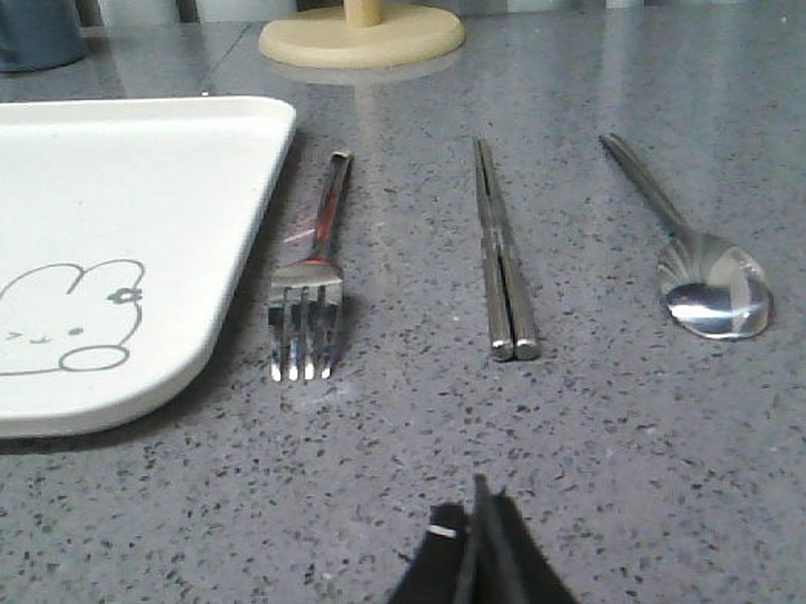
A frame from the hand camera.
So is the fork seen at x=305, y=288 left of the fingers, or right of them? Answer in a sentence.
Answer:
The fork seen at x=305, y=288 is positioned to the gripper's left.
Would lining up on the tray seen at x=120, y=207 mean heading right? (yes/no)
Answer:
no
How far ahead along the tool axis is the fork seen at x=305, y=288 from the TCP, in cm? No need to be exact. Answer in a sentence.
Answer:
Along the gripper's pointing direction, the fork seen at x=305, y=288 lies ahead of the fingertips by 14 cm.
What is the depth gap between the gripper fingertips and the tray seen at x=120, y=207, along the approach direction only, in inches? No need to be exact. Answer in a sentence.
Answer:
Along the gripper's pointing direction, the tray seen at x=120, y=207 lies ahead of the fingertips by 9 in.
